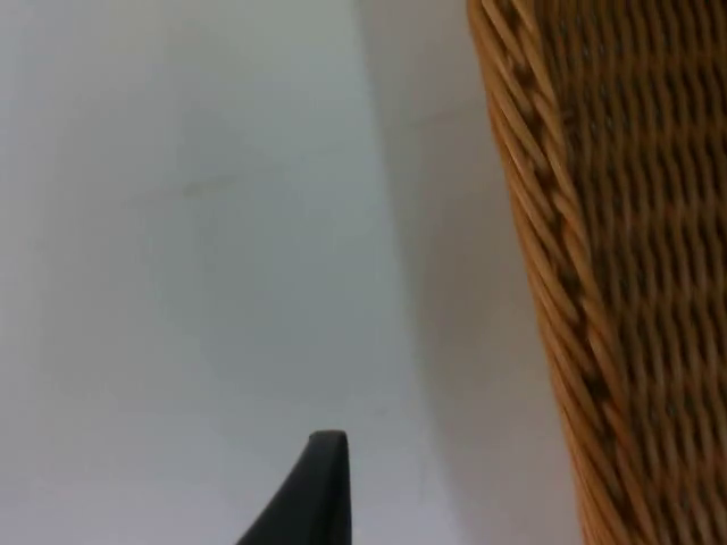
Prompt: How far is pixel (51, 125) from me, looking through this camera? Report lengths in centimeters. Leave out the unit.
Response: 23.1

Prompt: How far is pixel (375, 374) from me, looking through this camera? Report lengths in centimeters. Leave out the unit.
Response: 21.9

Prompt: How far is pixel (515, 276) from me, looking through this camera? Report lengths in centimeters. Leave out the unit.
Response: 22.8

Prompt: How far is pixel (437, 115) from me, looking through this camera? Report lengths in centimeters. Leave out the unit.
Response: 23.8

Prompt: How far is pixel (691, 132) from me, looking through this camera? Report lengths in centimeters. Leave out the unit.
Response: 22.2

Prompt: How far is pixel (684, 101) from me, looking through this camera? Report lengths in centimeters. Leave out the unit.
Response: 22.3

Prompt: Estimate depth: pixel (102, 172). Report lengths in centimeters. Leave out the unit.
Response: 22.9

